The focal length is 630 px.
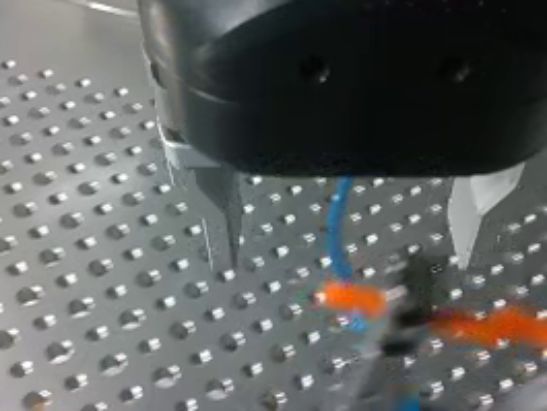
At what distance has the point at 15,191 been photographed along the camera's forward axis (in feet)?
0.93

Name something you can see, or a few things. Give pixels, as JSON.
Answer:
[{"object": "blurred orange-tabbed fork clip", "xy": [354, 298]}, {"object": "blue cable", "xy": [337, 226]}]

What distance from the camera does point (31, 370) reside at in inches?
9.02

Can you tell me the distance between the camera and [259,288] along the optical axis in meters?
0.27

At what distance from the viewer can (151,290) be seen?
25.8 cm

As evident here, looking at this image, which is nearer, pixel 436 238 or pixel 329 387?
pixel 329 387

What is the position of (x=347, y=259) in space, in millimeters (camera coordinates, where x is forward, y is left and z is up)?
(282, -34, -24)

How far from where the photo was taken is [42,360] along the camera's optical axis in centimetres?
23.2

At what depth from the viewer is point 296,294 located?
266 millimetres

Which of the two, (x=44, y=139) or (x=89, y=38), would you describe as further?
(x=89, y=38)

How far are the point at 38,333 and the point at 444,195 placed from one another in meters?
0.20

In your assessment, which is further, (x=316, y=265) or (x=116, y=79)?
(x=116, y=79)

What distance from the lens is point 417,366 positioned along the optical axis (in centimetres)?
24.9

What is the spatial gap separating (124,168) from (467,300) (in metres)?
0.17

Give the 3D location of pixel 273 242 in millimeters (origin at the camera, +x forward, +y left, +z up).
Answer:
(283, 0, -17)

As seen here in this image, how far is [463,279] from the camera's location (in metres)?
0.28

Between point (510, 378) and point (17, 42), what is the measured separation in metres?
0.30

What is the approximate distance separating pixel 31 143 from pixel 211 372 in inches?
5.74
